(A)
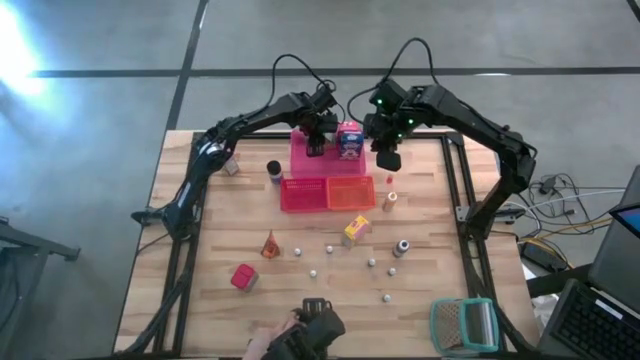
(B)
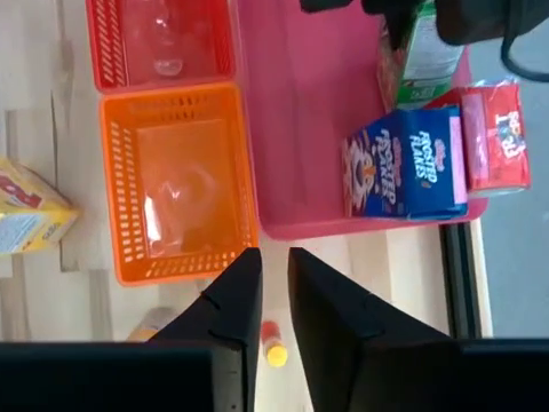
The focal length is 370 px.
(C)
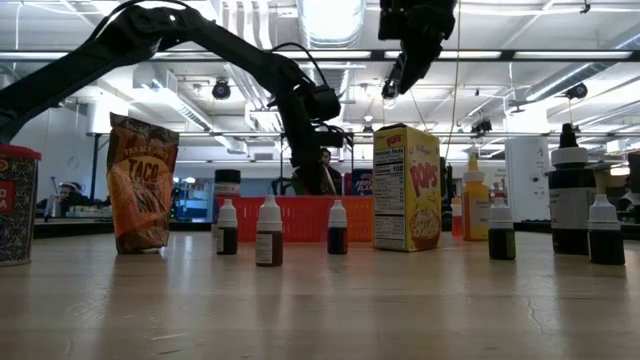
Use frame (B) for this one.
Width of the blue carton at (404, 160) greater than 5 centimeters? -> yep
